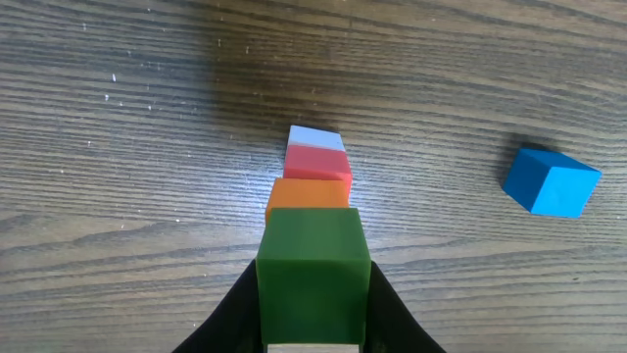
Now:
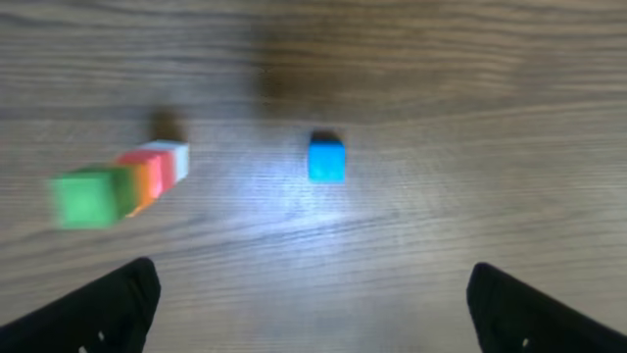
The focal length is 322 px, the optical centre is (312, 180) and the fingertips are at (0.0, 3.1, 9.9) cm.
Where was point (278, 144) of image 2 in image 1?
[463, 147]
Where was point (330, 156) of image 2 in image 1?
[577, 179]
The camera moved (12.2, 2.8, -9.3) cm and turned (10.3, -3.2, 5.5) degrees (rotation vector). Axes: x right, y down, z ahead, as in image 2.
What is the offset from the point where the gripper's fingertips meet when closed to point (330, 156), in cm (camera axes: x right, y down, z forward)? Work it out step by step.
Match in image 1: (577, 179)
Lens distortion: small
Without the rotation = (577, 179) rotated by (-10.3, 3.2, -5.5) degrees = (613, 211)
Parallax in x = 613 - 330 = 283 px
Pixels from centre = 613 - 312 = 301 px
Depth = (focal length * move right - pixels from centre * move ahead) / parallax = (322 * 12.2 - 301 * (-9.3)) / 283 = (3928.4 - (-2799.3)) / 283 = 6727.7 / 283 = 23.8 cm
Right of the camera = (x - centre x) * depth / focal length = (330 - 312) * 23.8 / 322 = 1.3 cm
Down from the camera = (y - centre y) * depth / focal length = (156 - 180) * 23.8 / 322 = -1.8 cm
From the fingertips = (right, down, depth) - fingertips = (1.3, -1.8, 23.8) - (0.0, 3.1, 9.9) = (1.3, -4.9, 13.9) cm
If I closed now, would that point be between the fingertips? no
